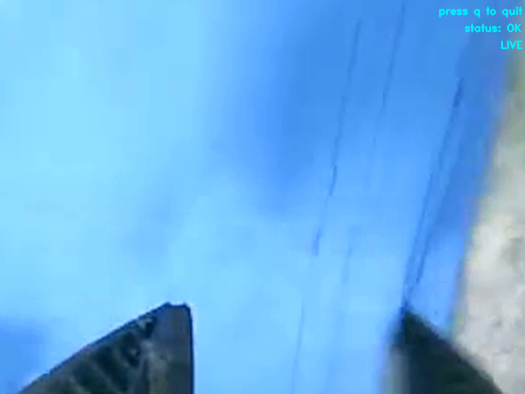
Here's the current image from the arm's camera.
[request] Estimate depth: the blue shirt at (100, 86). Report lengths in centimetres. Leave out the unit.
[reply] 14.5
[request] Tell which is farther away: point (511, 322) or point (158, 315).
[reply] point (511, 322)
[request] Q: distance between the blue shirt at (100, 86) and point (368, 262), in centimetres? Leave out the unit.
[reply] 5.9
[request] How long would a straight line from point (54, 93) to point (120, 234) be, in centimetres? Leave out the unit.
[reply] 2.9
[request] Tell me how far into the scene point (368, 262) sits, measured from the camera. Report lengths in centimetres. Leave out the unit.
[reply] 15.7
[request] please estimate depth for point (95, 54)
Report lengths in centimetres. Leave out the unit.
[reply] 14.3
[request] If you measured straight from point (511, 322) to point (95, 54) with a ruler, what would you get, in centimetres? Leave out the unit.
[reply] 9.3
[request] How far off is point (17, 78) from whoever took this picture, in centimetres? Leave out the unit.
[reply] 14.4
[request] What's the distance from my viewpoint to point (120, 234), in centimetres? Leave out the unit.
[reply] 15.6
